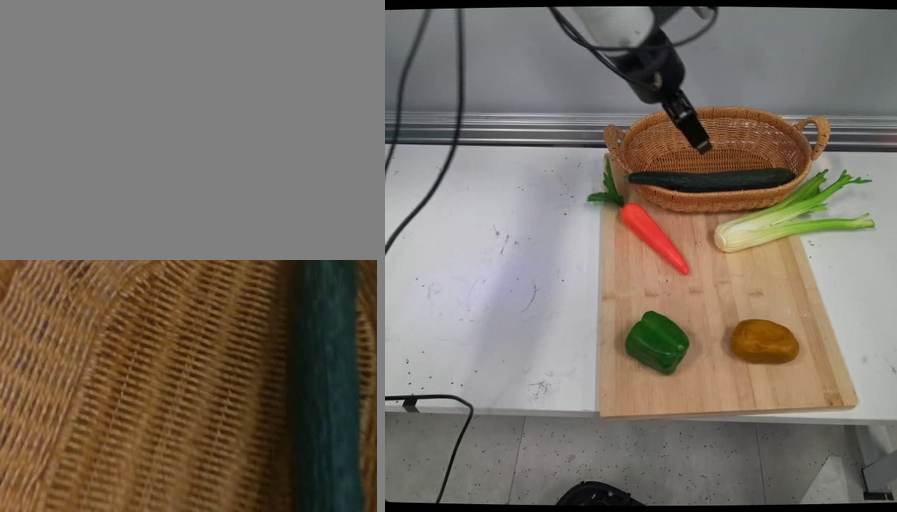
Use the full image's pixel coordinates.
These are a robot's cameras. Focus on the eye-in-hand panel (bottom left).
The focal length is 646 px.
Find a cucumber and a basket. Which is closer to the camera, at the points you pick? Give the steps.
Cucumber: at (329, 437), depth ≈ 33.5 cm
Basket: at (88, 447), depth ≈ 37.9 cm
Depths: 33.5 < 37.9
Answer: cucumber
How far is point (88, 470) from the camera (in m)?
0.375
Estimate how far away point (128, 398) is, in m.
0.387
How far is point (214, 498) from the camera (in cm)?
36.8
